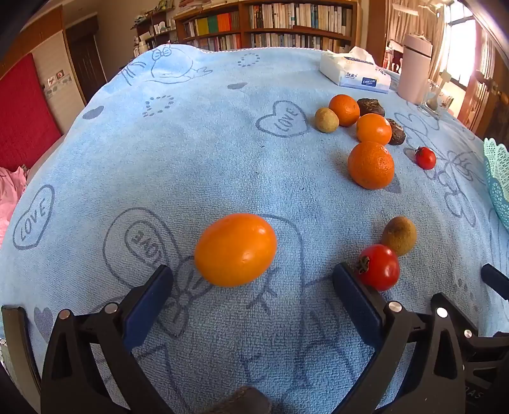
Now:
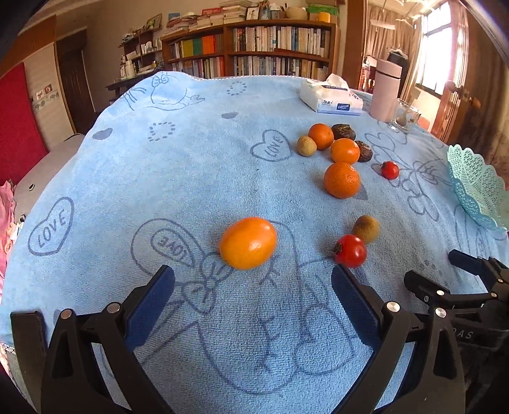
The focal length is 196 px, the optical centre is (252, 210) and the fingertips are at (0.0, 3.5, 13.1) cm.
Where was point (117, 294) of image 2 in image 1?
[85, 297]
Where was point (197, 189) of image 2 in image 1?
[185, 171]
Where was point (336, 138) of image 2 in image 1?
[363, 113]
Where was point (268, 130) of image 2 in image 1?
[280, 101]
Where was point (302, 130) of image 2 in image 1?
[321, 102]
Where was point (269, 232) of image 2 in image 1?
[264, 237]
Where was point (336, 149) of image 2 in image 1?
[363, 126]
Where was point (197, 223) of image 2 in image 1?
[178, 215]
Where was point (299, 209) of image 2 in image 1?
[314, 201]
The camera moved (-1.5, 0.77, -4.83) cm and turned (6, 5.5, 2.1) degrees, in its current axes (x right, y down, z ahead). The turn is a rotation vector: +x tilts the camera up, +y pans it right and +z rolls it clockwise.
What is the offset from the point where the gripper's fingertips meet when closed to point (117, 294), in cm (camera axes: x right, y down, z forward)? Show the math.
Same point in image 1: (85, 297)
Lens distortion: too large to triangulate
Estimated depth ≈ 12.1 cm
Right of the camera ≈ -11.1 cm
Down from the camera ≈ 6.8 cm
Offset = (right, down, depth) - fingertips = (-11.1, 6.8, 12.1) - (0.0, 3.5, 13.1) = (-11.1, 3.3, -1.0) cm
Between the fingers? no
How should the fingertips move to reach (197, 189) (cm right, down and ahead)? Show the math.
Same point in image 1: (185, 171)
Lens distortion: small
Corrected for the turn = (185, 171) rotated by (-6, -5.5, -2.1) degrees = (163, 194)
Disparity in x = 163 - 197 = -34 px
Pixels from centre = 163 - 252 = -89 px
Depth = (focal length · move right - pixels from centre · move ahead) / disparity = (196 · (-1.5) - (-89) · (-4.83)) / (-34) = (-294 - 429.87) / (-34) = -723.87 / (-34) = 21.3 cm
Right of the camera ≈ -6.2 cm
Down from the camera ≈ -2.3 cm
Offset = (right, down, depth) - fingertips = (-6.2, -2.3, 21.3) - (0.0, 3.5, 13.1) = (-6.2, -5.8, 8.2) cm
Between the fingers? no
